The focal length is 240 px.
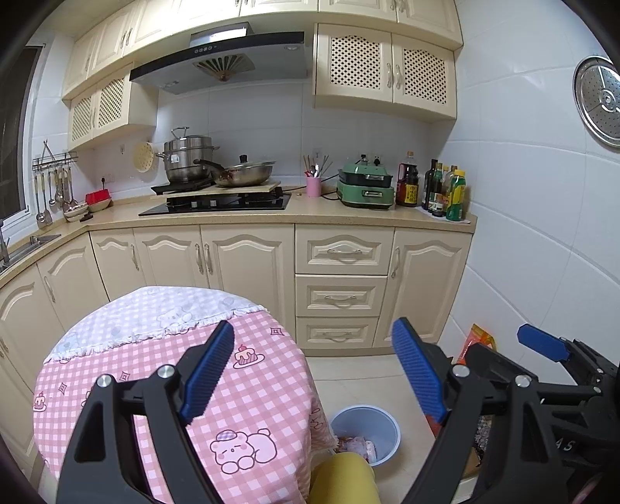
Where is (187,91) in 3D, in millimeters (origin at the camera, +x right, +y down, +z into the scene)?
(-826, -1110, 1128)

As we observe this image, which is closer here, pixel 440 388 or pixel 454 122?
pixel 440 388

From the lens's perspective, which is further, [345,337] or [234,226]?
[345,337]

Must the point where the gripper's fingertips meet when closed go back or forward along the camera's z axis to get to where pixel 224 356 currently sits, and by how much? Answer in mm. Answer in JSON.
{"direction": "back", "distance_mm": 28}

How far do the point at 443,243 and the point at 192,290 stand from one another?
984mm

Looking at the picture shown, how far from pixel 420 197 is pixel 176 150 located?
51.94 inches

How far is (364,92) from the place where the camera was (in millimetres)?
913

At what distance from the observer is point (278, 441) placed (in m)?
0.23

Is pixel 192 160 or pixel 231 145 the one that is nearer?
pixel 192 160

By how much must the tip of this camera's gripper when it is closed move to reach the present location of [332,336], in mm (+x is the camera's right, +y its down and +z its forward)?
(102, 356, 1034)

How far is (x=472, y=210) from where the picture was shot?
921 millimetres

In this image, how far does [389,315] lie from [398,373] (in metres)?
0.35

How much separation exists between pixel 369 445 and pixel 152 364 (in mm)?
847

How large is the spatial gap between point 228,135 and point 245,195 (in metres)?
0.48

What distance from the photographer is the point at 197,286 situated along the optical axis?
1.05 meters

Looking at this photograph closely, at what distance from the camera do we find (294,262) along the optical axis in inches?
39.09

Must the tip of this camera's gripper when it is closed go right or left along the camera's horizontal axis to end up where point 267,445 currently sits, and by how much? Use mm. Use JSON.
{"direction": "left", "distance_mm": 54}

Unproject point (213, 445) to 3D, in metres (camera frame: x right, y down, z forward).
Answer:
(-0.122, 0.231, 0.210)

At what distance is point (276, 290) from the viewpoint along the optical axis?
3.446 ft

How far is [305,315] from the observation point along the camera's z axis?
1.11 metres

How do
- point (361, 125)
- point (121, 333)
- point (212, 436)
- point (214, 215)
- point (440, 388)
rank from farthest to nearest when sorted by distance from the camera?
point (361, 125) > point (214, 215) > point (121, 333) > point (212, 436) > point (440, 388)

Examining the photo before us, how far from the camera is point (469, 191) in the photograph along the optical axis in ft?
3.06

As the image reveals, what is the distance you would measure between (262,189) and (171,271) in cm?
59.1

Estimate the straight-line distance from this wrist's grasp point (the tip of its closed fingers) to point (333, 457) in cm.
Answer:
43.0

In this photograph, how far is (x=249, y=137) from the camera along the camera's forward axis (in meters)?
1.28

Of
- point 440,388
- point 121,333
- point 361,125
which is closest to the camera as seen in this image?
point 440,388

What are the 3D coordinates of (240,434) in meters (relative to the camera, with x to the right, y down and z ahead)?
(-0.091, 0.221, 0.232)
